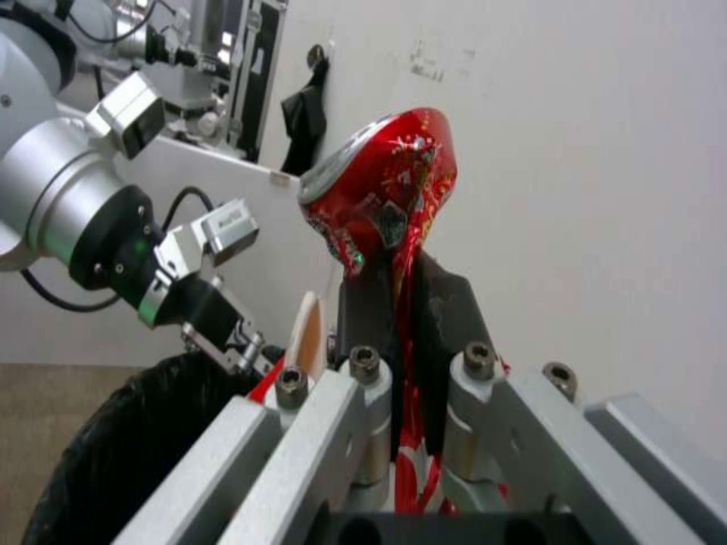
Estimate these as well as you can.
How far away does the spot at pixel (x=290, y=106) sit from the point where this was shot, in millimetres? about 1160 millimetres
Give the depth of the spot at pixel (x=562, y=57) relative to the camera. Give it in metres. about 0.447 metres
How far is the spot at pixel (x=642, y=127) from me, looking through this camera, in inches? about 14.2 inches
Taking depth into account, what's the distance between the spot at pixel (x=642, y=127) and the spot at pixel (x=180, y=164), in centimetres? about 73.9 centimetres
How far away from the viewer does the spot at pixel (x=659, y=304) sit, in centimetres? about 33.4 centimetres
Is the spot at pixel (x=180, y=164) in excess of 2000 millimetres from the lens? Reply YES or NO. NO
